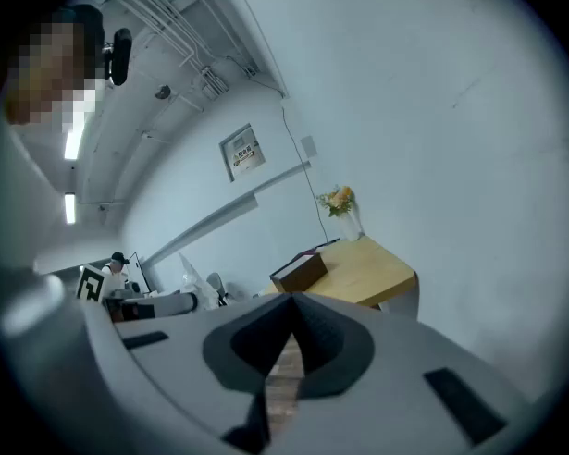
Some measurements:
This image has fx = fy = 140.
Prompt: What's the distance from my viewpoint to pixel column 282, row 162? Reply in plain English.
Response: About 1.30 meters.

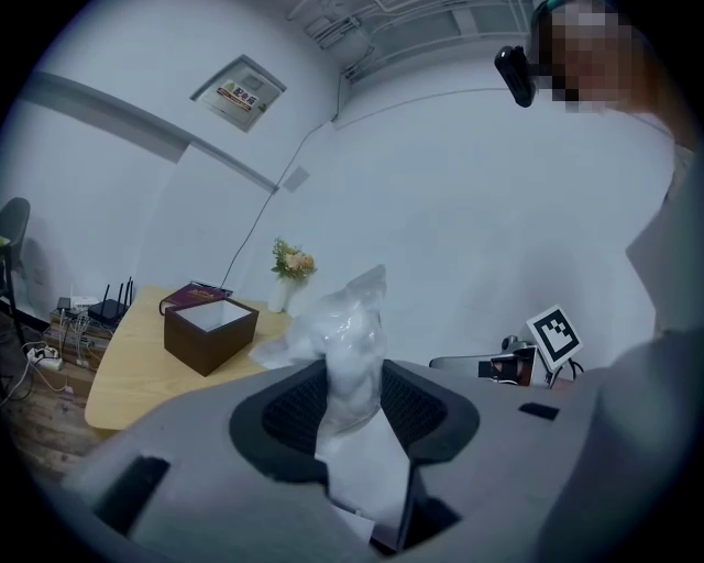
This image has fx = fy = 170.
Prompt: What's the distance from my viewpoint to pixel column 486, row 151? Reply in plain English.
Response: About 0.39 meters.

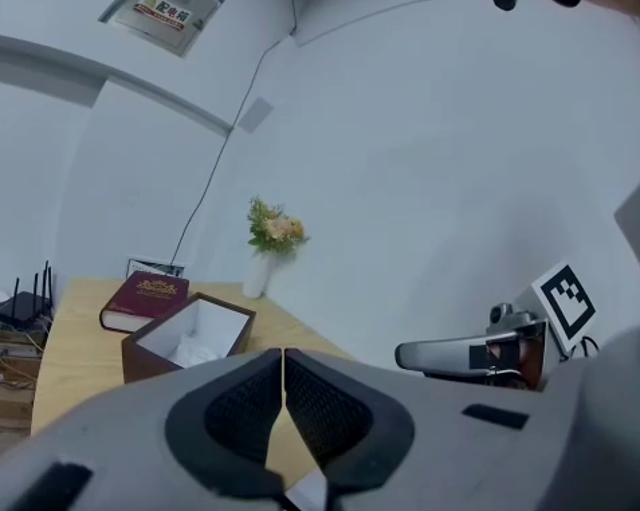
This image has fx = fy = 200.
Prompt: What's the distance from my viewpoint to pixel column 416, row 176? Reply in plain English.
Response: About 0.49 meters.

